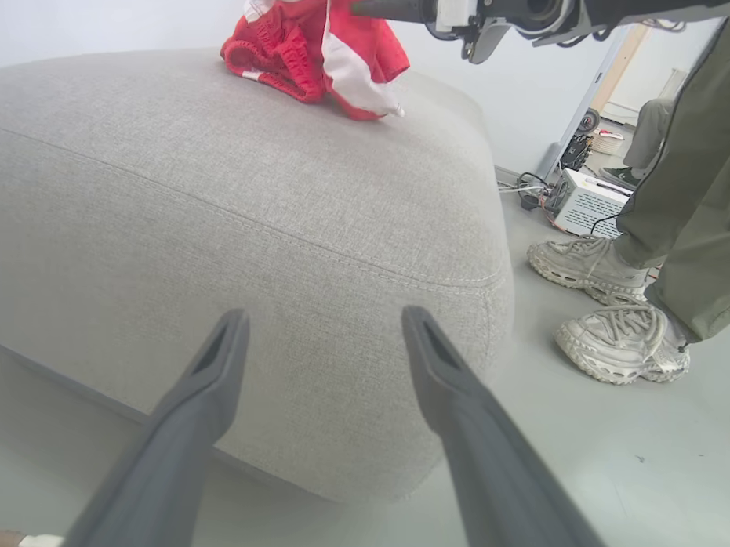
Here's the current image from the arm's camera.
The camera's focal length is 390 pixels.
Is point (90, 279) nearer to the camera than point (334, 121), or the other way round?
Point (90, 279)
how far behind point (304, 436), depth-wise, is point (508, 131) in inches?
41.5 inches
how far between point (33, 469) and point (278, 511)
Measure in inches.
9.9 inches
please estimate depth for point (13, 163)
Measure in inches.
9.6 inches
